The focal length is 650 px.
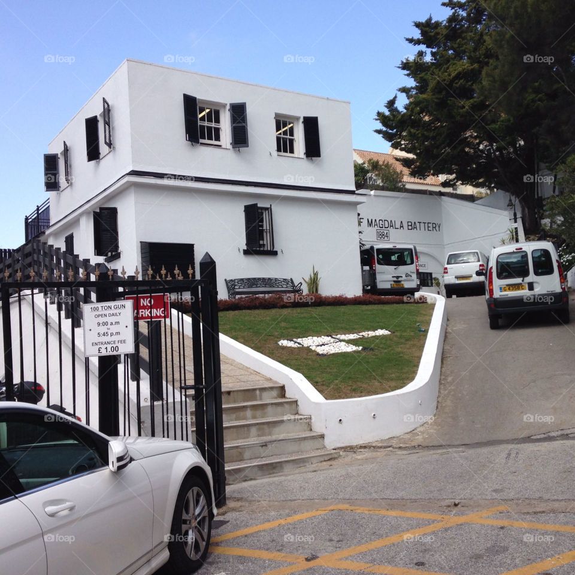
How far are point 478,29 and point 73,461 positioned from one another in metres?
34.4

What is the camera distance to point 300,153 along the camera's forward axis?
24141mm

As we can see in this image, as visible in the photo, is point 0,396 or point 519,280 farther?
point 519,280

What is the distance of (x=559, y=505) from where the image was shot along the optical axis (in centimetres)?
573

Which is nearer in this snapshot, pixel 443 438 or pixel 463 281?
pixel 443 438

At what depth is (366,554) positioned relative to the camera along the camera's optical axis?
16.0 ft

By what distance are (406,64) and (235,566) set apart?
1344 inches

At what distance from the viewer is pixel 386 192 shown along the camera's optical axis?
33.3m

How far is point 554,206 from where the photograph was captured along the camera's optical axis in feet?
56.0

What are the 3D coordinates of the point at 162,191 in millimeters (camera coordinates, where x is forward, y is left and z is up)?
(20703, 3961, 3030)

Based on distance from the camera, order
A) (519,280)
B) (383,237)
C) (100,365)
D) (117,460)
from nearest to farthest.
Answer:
(117,460) → (100,365) → (519,280) → (383,237)

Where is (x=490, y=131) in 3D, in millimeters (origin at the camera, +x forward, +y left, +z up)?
(33031, -10291, 7896)

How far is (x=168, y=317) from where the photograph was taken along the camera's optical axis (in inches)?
287

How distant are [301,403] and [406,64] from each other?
29.5 metres

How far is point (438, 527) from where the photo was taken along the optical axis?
17.6 feet

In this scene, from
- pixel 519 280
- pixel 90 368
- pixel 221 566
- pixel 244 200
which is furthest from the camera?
pixel 244 200

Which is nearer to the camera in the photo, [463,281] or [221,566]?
[221,566]

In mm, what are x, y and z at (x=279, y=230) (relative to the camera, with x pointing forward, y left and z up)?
(23094, 286, 2003)

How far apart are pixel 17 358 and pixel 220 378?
6670 millimetres

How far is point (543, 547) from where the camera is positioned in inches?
184

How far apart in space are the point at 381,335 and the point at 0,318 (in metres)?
8.56

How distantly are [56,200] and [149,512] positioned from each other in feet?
80.3

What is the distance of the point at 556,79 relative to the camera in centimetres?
1577
